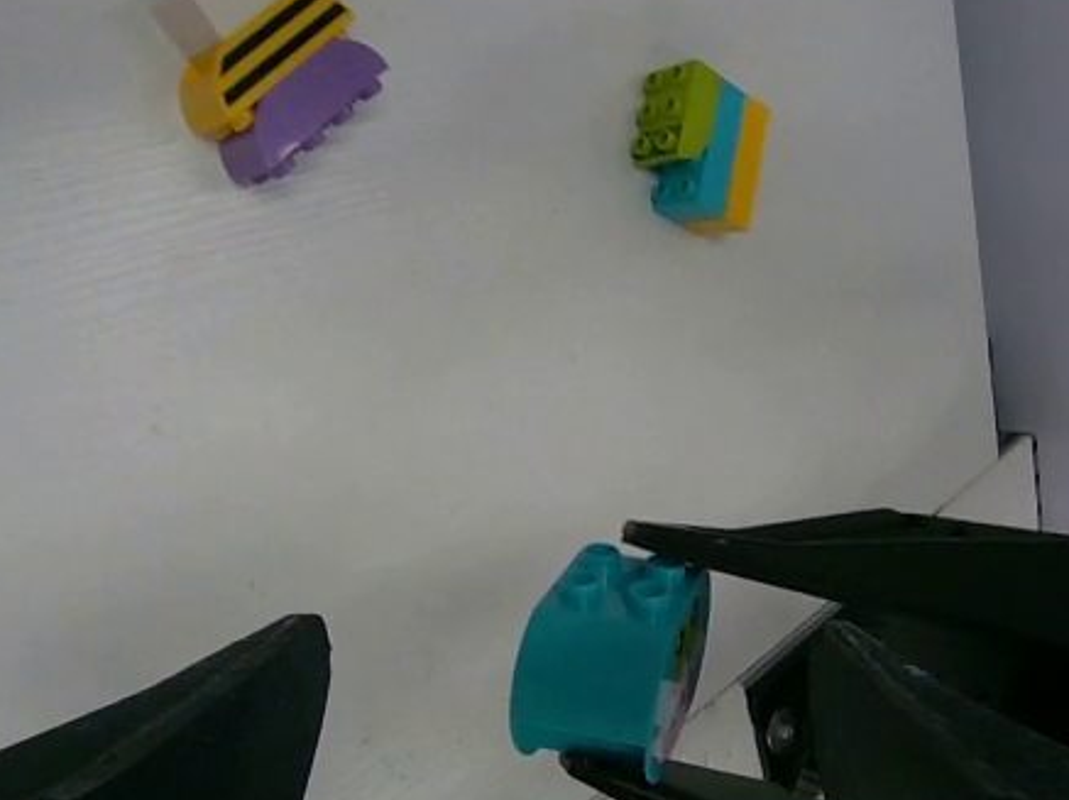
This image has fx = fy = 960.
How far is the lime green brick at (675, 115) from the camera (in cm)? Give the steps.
Real span ≈ 4.6 cm
Opposite edges: (668, 162), (685, 63)
Span in pixels = √((685 − 668)² + (162 − 63)²) = 100 px
Depth = focal length × real span ÷ span in pixels = 960 × 4.6 ÷ 100 = 44.2 cm
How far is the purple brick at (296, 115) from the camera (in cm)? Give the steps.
Real span ≈ 6.7 cm
Opposite edges: (229, 175), (372, 49)
Span in pixels = √((372 − 229)² + (175 − 49)²) = 191 px
Depth = focal length × real span ÷ span in pixels = 960 × 6.7 ÷ 191 = 33.7 cm
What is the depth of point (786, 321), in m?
0.563
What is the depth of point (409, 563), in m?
0.410
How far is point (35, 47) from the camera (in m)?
0.294
